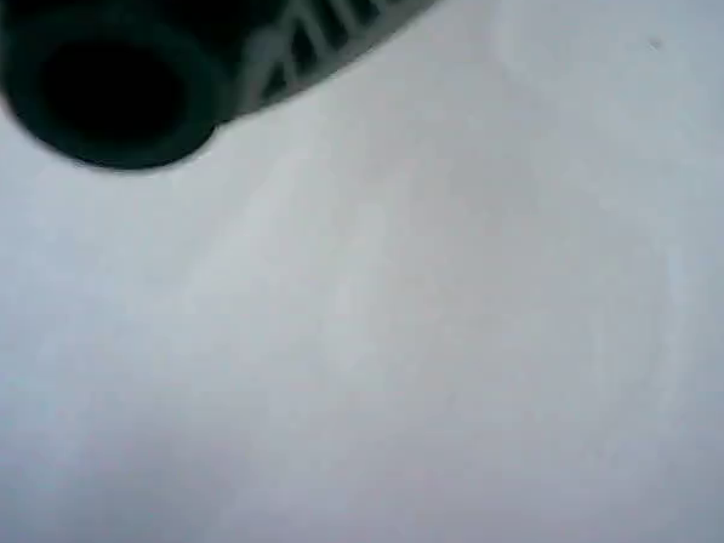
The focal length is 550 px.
the spot at x=5, y=247 depth (from camera) ... 20.2 cm
range to the spot at x=603, y=78 ... 17.0 cm
the spot at x=600, y=87 z-depth ... 17.1 cm
